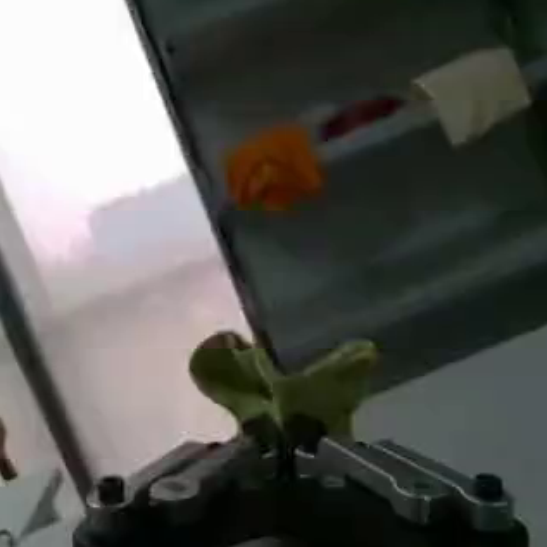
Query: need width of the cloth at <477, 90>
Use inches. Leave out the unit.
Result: 8
